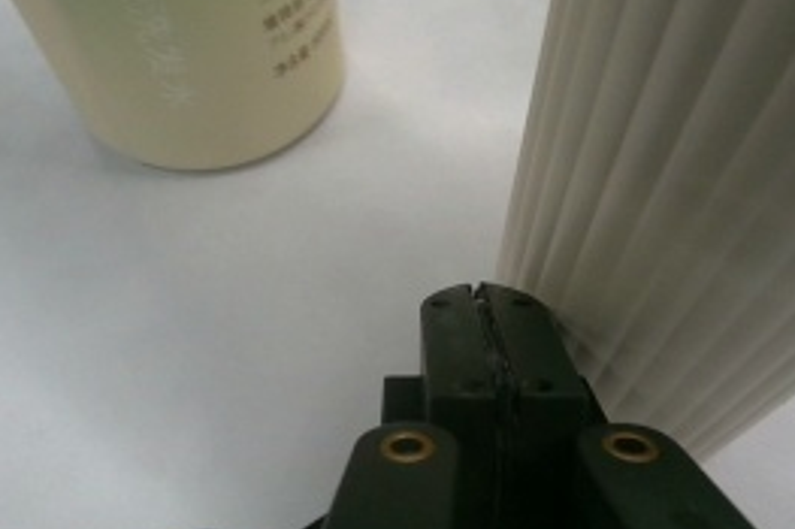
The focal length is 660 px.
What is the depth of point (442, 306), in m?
0.11
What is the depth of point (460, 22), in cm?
21.2
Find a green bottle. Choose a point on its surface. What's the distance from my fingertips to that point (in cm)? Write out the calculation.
Where the fingertips would meet: at (470, 339), depth ≈ 11.2 cm
Green bottle: at (201, 43), depth ≈ 14.4 cm
Ahead = object depth - fingertip depth = 14.4 - 11.2 = 3.2 cm
Right of the fingertips ≈ -5.7 cm
Down from the fingertips ≈ -6.3 cm
Straight-line distance = √(ahead² + right² + down²) = √(3.2² + (-5.7)² + (-6.3)²) = 9.1 cm
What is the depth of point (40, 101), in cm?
19.5
